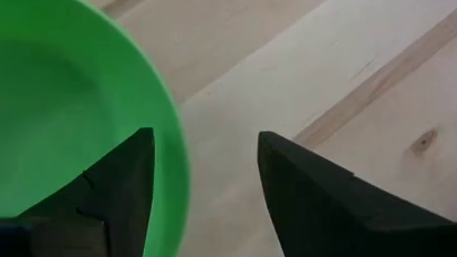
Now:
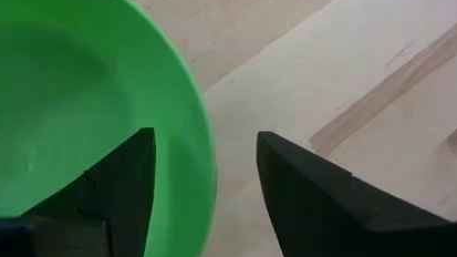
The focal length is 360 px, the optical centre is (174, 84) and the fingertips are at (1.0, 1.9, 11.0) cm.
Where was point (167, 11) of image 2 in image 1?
[148, 27]
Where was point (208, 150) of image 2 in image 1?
[186, 157]
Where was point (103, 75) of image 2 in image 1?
[86, 88]
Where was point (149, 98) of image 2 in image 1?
[129, 109]
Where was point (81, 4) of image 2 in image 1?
[66, 22]
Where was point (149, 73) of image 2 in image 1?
[131, 86]
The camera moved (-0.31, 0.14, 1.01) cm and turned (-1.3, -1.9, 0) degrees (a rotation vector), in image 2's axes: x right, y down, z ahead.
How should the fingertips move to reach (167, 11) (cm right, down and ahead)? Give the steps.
Match in image 1: (148, 27)
Lens distortion: small
With the camera's turn undone = (148, 27) rotated by (1.3, 1.9, 0) degrees = (160, 19)
Shift in y = 19 − 11 = 8 px, too small to triangulate
Estimated depth ≈ 15.5 cm
Right of the camera = (x − centre x) × depth / focal length = (167 − 174) × 15.5 / 360 = -0.3 cm
Down from the camera = (y − centre y) × depth / focal length = (11 − 84) × 15.5 / 360 = -3.1 cm
Offset = (right, down, depth) − fingertips = (-0.3, -3.1, 15.5) − (1.0, 1.9, 11.0) = (-1.3, -5.0, 4.5) cm
Is that point where the fingertips would close? no
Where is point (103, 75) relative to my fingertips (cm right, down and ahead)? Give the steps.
Match in image 1: (86, 88)
Lens distortion: small
With the camera's turn undone = (86, 88) rotated by (1.3, 1.9, 0) degrees = (99, 80)
Shift in y = 80 − 75 = 5 px, too small to triangulate
Estimated depth ≈ 14.3 cm
Right of the camera = (x − centre x) × depth / focal length = (103 − 174) × 14.3 / 360 = -2.8 cm
Down from the camera = (y − centre y) × depth / focal length = (75 − 84) × 14.3 / 360 = -0.4 cm
Offset = (right, down, depth) − fingertips = (-2.8, -0.4, 14.3) − (1.0, 1.9, 11.0) = (-3.8, -2.3, 3.3) cm
Is that point where the fingertips would close? no
